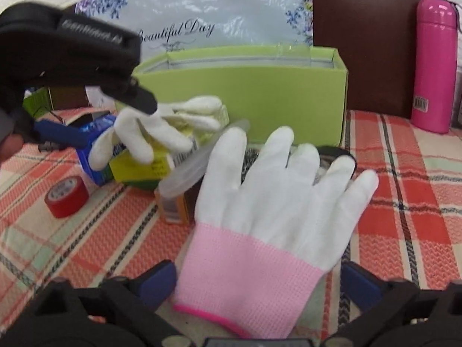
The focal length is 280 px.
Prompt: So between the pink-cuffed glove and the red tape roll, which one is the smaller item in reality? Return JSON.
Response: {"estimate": "red tape roll"}

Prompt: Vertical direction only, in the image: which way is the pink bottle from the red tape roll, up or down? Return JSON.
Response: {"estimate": "up"}

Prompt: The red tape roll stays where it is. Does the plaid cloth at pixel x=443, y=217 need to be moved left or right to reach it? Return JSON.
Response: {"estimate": "left"}

